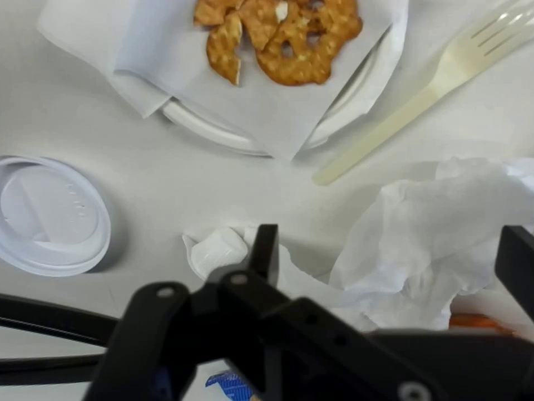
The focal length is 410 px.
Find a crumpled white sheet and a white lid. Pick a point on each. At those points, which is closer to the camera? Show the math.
Crumpled white sheet: at (430, 233), depth: about 22.2 cm
White lid: at (34, 216), depth: about 28.5 cm
Compare the depths: 22.2 < 28.5
Answer: crumpled white sheet
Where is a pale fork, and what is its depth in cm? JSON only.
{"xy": [397, 120], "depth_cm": 23.5}
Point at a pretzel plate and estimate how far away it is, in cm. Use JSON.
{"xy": [212, 131], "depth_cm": 23.6}
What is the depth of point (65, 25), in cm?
19.1
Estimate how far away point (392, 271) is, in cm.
22.1
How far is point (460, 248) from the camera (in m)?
0.218
